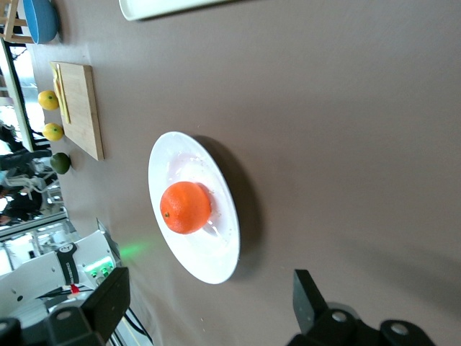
will need to grip the orange @ (184, 202), how wide is it
(Unit: cm) Answer in JSON.
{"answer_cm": 6.6}
How far is the cutting board @ (82, 131) to the plate @ (209, 251) in cm? Answer in JSON.
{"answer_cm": 57.9}
